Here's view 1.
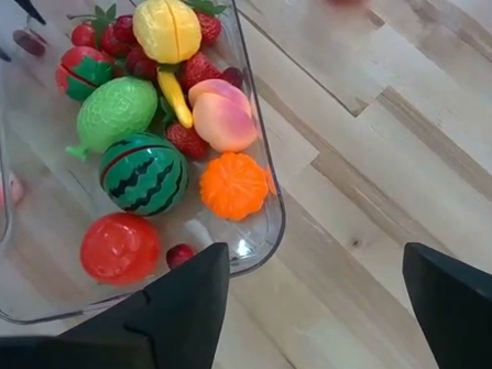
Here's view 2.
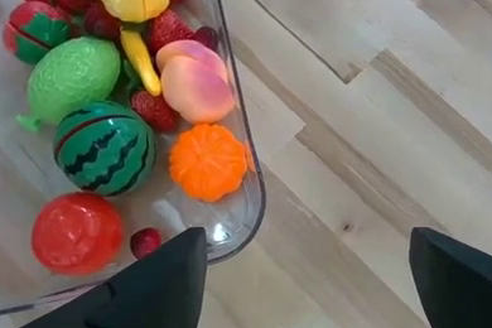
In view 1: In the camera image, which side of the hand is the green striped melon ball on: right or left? left
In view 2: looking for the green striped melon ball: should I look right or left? left
